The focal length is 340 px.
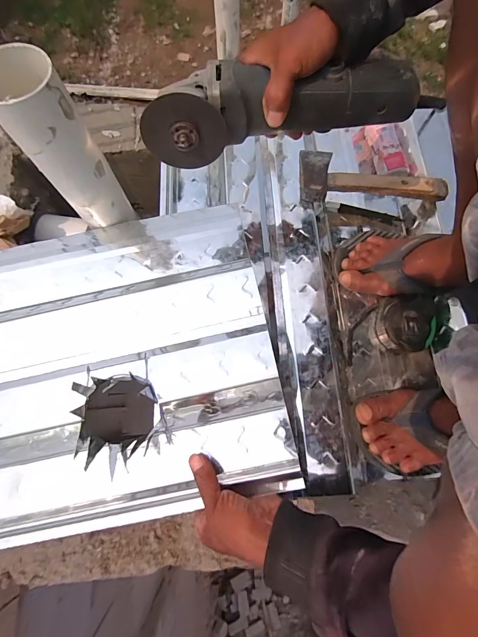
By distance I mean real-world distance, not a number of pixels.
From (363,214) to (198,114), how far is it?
366mm

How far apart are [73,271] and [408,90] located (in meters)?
0.48

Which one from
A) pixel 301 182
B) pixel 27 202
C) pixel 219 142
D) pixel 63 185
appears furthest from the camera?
pixel 27 202

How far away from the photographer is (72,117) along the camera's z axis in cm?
33.6

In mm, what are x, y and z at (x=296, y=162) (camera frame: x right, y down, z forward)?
(96, -264, 532)

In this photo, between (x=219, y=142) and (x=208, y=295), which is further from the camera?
(x=208, y=295)

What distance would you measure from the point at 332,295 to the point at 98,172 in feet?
1.23

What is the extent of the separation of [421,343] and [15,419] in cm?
52.7

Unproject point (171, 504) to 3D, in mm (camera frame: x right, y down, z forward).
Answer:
(-74, 203, 414)

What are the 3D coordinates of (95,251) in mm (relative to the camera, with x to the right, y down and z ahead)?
(-214, -105, 501)

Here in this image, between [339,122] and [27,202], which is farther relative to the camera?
[27,202]

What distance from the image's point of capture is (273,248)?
0.50m

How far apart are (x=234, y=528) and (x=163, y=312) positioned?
237 mm

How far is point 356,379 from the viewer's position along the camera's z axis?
0.51 m

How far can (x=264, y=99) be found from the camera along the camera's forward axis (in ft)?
0.98

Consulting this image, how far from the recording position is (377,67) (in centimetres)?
29.7

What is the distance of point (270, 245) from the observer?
0.50 m

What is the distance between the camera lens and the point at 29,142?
1.110 feet

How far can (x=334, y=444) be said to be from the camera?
1.482 feet

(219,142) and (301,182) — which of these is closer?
(219,142)

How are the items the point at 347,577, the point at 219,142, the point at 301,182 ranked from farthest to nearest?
the point at 301,182, the point at 219,142, the point at 347,577

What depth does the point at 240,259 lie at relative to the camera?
479 millimetres

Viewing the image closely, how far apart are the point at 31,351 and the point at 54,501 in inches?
6.93
